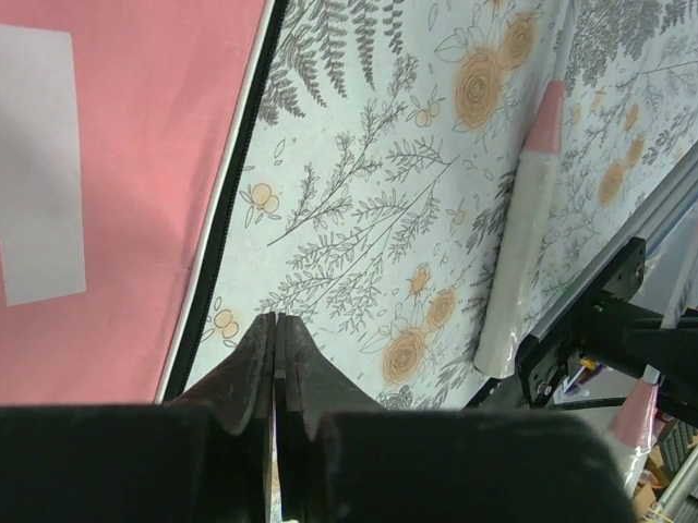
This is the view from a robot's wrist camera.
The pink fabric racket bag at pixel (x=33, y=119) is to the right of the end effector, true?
No.
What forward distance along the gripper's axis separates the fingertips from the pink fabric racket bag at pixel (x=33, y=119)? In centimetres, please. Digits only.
3.9
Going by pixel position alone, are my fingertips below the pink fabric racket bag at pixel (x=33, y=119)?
Yes.
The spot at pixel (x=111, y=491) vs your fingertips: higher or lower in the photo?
Lower.
